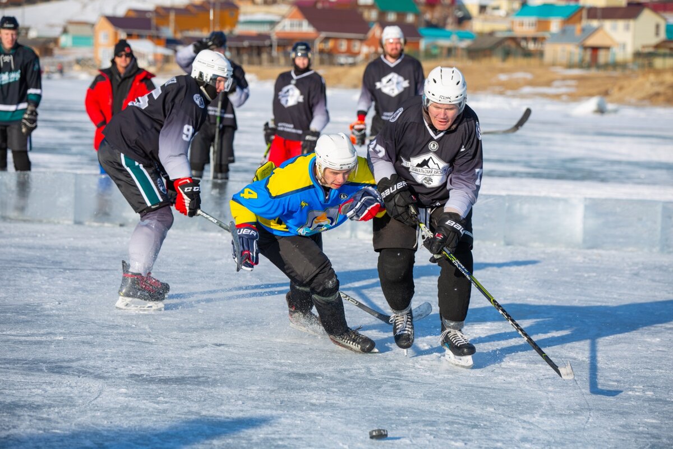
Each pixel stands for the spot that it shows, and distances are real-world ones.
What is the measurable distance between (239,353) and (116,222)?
608 cm

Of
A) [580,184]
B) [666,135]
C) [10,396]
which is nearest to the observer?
[10,396]

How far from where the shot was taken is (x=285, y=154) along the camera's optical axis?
47.0 ft

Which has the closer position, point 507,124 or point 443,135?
point 443,135

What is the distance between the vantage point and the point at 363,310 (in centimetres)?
816

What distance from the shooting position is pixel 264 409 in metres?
5.62

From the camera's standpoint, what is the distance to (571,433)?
217 inches

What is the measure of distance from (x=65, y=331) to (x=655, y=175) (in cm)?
1334

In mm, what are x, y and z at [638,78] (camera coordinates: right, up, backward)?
(9148, 4425, -51623)

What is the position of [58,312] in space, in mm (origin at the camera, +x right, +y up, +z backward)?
(-1308, -412, -8006)

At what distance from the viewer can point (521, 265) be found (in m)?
11.4

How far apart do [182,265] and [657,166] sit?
11952 millimetres

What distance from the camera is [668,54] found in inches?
3029

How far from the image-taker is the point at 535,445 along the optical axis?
5264 millimetres

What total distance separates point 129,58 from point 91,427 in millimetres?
7978

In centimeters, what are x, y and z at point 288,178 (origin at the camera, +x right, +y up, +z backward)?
(-19, 19, -684)

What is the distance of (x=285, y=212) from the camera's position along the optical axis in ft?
22.7

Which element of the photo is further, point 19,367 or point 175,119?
point 175,119

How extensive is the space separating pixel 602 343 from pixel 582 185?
10248 millimetres

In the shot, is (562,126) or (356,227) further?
(562,126)

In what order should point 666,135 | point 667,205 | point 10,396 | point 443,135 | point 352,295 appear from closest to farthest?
point 10,396
point 443,135
point 352,295
point 667,205
point 666,135

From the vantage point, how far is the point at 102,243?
1163 cm

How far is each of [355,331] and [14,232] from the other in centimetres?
534
